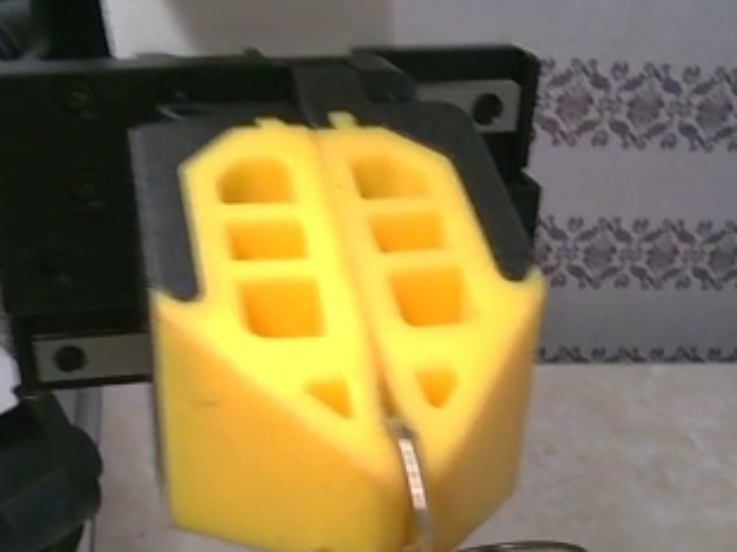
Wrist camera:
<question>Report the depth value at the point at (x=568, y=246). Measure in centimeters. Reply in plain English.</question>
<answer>The point at (x=568, y=246) lies at roughly 82.8 cm from the camera.</answer>
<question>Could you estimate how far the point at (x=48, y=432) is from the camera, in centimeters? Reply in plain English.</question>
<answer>The point at (x=48, y=432) appears at a camera distance of 43.4 cm.</answer>
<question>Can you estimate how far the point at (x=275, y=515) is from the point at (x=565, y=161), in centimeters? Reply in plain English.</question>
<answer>The real-world distance between the point at (x=565, y=161) and the point at (x=275, y=515) is approximately 70.8 cm.</answer>
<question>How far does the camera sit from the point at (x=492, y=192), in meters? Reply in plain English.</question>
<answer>Relative to the camera, the point at (x=492, y=192) sits at a depth of 0.134 m.</answer>
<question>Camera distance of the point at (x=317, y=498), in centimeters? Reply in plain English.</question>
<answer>In this image, the depth of the point at (x=317, y=498) is roughly 10.4 cm.</answer>
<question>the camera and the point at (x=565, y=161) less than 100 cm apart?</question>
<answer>yep</answer>
